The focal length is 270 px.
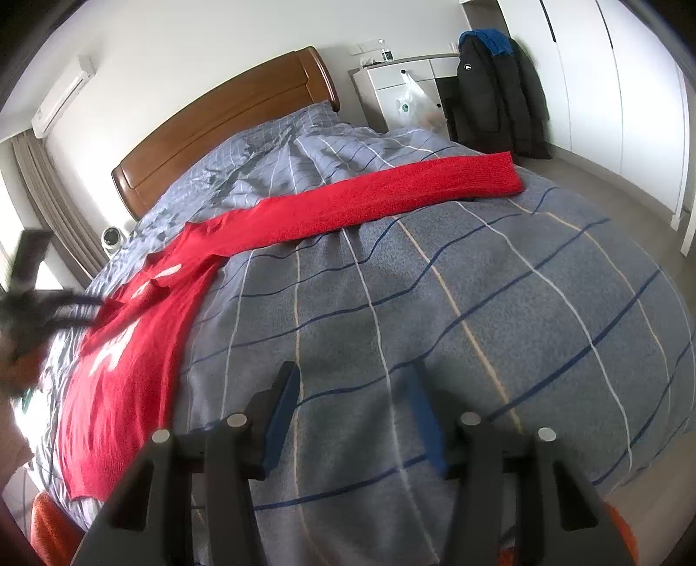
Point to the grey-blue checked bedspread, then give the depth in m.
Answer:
(479, 305), 0.125 m

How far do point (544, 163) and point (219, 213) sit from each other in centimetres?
176.7

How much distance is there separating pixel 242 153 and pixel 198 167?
0.34 meters

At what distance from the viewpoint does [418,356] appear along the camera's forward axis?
0.420ft

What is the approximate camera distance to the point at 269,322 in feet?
0.58

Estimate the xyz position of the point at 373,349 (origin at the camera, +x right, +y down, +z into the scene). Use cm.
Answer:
(1.1, 2.6, 14.2)

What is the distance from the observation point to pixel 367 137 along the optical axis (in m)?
0.43

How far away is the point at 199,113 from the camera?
122.0 cm

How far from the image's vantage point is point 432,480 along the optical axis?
83 mm

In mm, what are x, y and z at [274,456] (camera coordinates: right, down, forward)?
(-25, 49, 73)

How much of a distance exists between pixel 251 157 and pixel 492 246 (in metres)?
1.25

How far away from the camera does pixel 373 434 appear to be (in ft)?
0.35

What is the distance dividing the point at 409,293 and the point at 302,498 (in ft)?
0.42

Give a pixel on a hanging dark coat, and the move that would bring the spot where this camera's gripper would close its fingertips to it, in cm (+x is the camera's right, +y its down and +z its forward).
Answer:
(496,96), offset (82.1, -119.3, 90.4)

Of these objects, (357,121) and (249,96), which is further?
(357,121)

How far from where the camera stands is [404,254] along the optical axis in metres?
0.18

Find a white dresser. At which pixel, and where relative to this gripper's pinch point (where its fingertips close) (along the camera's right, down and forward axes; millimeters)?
(392,83), offset (224, -1246, 1004)

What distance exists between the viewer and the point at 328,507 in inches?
3.49

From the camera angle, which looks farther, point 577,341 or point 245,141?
point 245,141

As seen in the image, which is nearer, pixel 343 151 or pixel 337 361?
pixel 337 361

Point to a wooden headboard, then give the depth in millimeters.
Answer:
(226,126), 1309 millimeters
